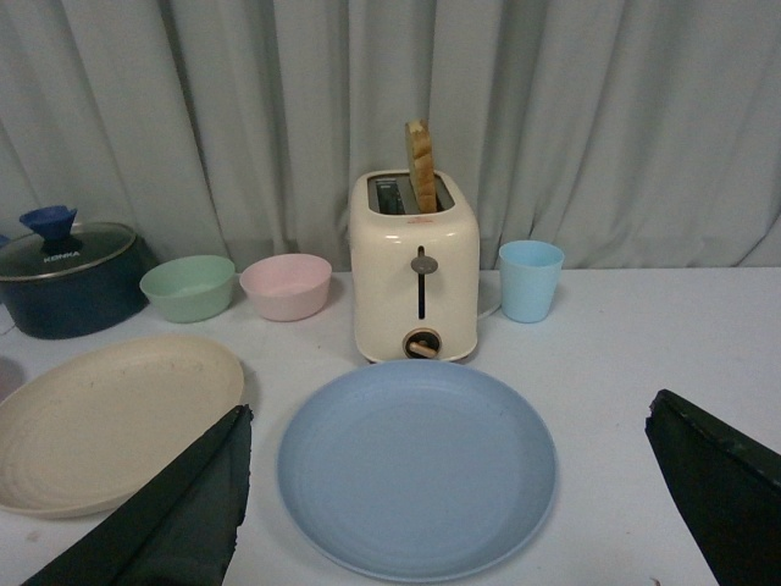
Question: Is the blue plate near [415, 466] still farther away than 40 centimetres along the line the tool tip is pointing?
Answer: Nope

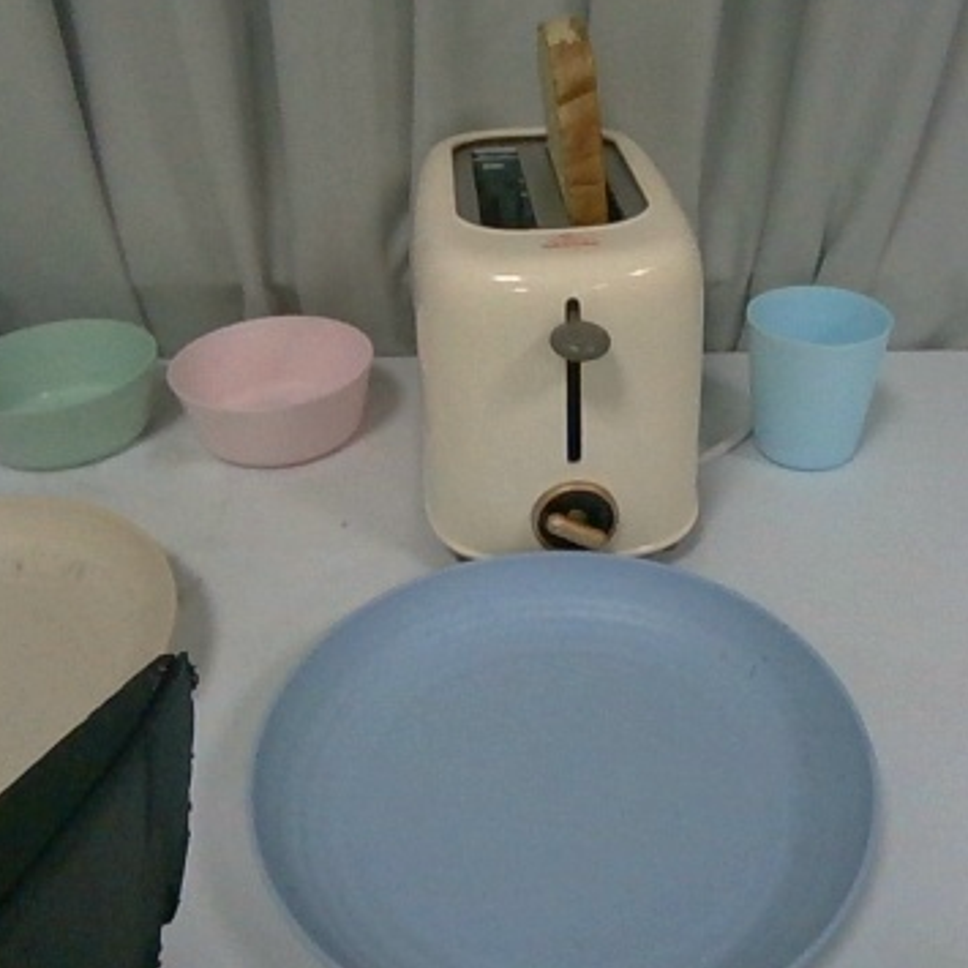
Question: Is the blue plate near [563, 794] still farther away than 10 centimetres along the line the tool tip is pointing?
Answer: Yep

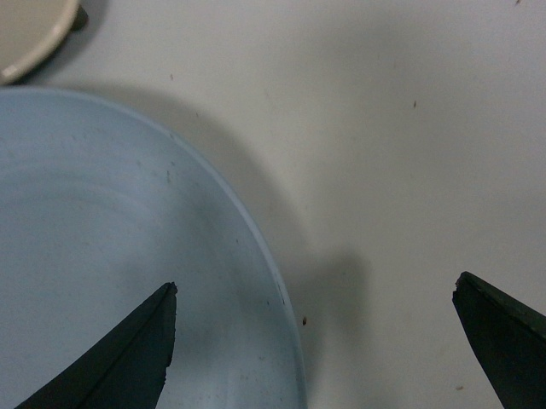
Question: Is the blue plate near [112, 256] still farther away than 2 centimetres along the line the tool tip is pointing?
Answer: Yep

